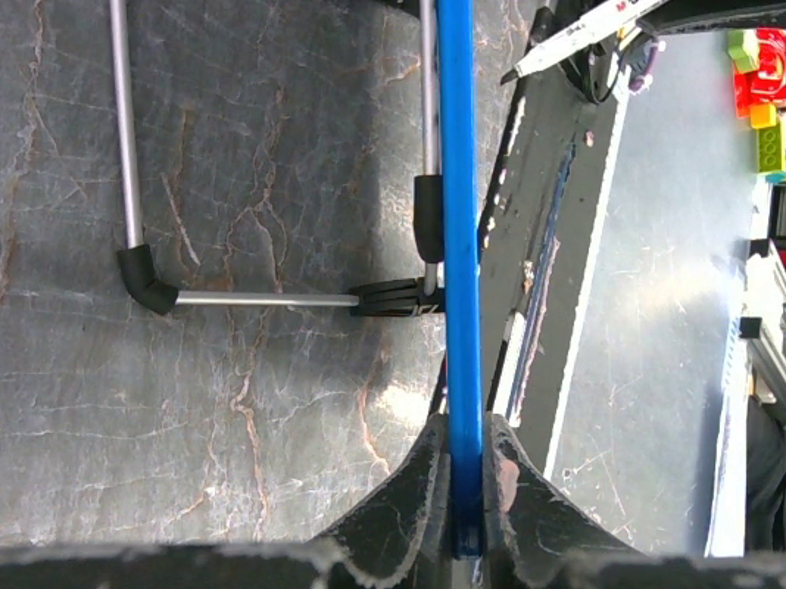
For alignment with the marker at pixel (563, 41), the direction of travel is right.
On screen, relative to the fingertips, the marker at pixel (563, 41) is higher.
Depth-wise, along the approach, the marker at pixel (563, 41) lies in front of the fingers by 0.142 meters.
